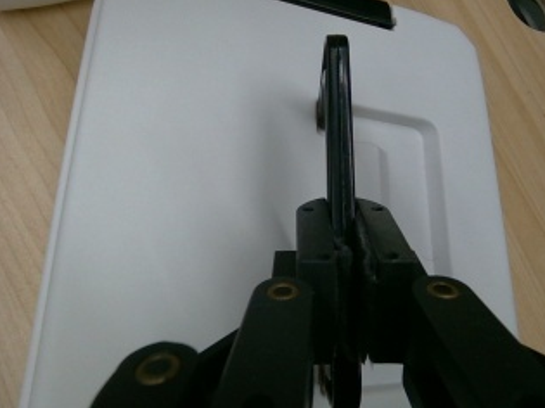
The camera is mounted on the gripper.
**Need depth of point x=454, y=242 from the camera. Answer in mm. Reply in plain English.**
From where the picture was taken, point x=454, y=242 is about 180 mm away.

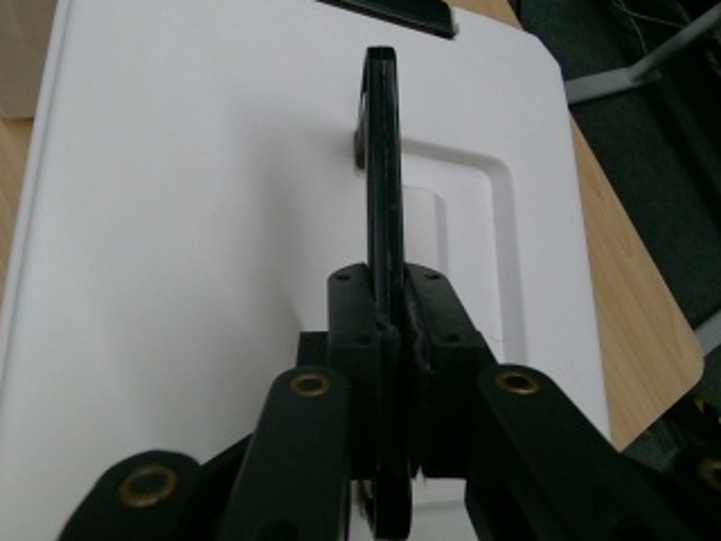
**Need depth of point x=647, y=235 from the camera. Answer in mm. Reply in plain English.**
From where the picture was taken, point x=647, y=235 is about 1346 mm away.

